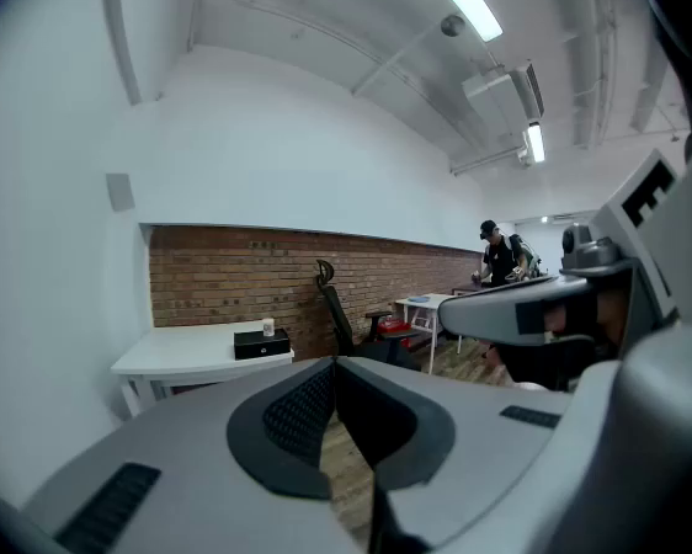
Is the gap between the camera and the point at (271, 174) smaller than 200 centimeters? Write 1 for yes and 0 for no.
1
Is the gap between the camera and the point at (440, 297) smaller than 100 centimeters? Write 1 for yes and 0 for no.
0
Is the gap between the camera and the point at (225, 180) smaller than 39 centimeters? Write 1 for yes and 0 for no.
0
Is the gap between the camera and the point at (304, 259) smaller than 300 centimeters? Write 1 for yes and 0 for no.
1
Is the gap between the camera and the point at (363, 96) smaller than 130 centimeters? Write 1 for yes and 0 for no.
0
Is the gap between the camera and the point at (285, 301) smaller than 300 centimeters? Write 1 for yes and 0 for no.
1
